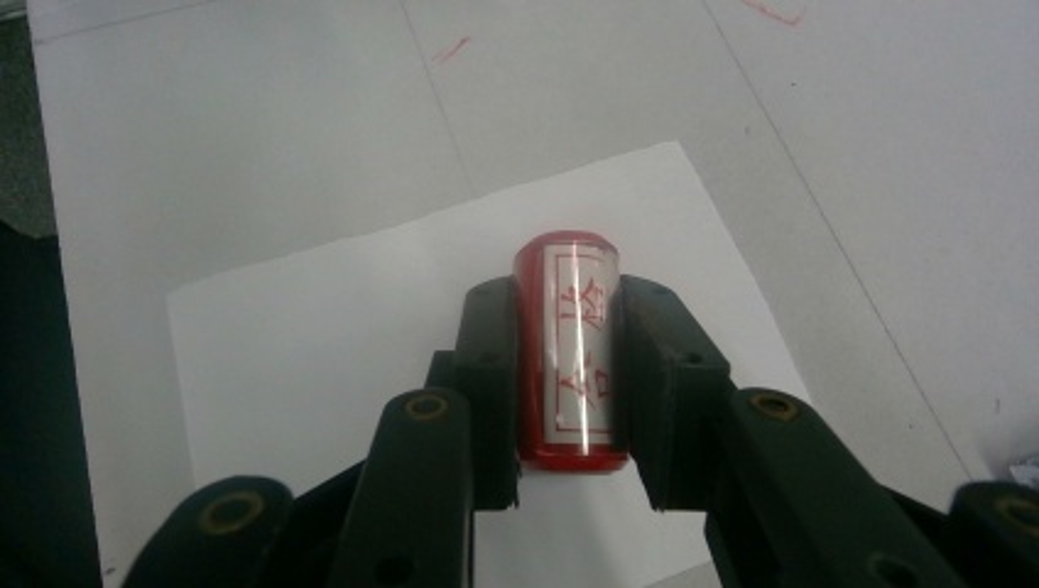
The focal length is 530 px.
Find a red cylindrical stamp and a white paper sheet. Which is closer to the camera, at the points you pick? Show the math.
Red cylindrical stamp: pixel (567, 275), depth ≈ 9.3 cm
White paper sheet: pixel (312, 329), depth ≈ 13.4 cm
Depths: 9.3 < 13.4
Closer to the camera: red cylindrical stamp
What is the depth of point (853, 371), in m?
0.138
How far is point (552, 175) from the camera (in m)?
0.150
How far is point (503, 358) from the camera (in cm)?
7.7
